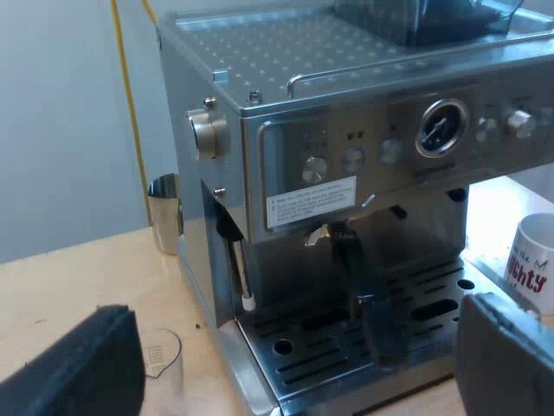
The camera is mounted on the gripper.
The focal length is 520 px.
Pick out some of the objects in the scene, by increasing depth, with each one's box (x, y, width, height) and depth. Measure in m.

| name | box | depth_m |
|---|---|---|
| stainless steel espresso machine | [158, 0, 396, 415] | 0.352 |
| black portafilter | [329, 223, 79, 142] | 0.356 |
| clear glass cup | [138, 326, 47, 90] | 0.455 |
| white mug | [505, 213, 49, 102] | 0.595 |
| yellow cable | [111, 0, 40, 225] | 1.032 |

